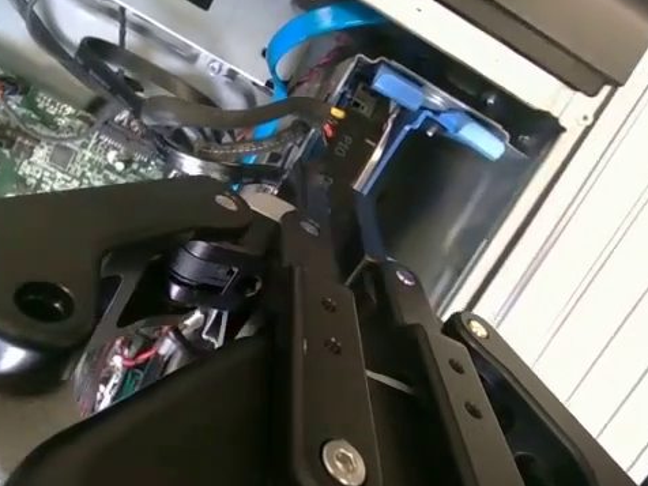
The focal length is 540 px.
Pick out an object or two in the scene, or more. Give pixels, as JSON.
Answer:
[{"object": "blue wire", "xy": [302, 26]}]

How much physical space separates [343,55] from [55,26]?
20.8cm

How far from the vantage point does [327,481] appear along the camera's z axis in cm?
6.3

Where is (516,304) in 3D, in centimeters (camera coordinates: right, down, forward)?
(12.9, 4.1, 36.6)

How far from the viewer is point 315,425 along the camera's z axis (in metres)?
0.069

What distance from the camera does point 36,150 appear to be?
0.302 meters

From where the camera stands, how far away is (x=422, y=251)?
0.761 feet

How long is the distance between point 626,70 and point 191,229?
0.456 ft

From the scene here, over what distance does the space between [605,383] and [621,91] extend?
20.0 cm

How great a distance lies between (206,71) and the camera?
0.307 m

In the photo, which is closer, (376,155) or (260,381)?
(260,381)

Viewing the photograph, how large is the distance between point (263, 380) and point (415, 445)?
2.6cm

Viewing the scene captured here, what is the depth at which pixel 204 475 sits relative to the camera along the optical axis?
6.4cm

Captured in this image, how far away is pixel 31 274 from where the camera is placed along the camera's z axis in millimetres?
71

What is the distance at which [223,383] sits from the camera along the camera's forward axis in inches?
3.09

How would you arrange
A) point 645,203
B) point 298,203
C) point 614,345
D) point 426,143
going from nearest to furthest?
point 298,203 → point 426,143 → point 645,203 → point 614,345

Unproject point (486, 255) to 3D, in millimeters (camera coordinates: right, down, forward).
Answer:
(54, 4, 181)

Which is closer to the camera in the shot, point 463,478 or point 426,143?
point 463,478
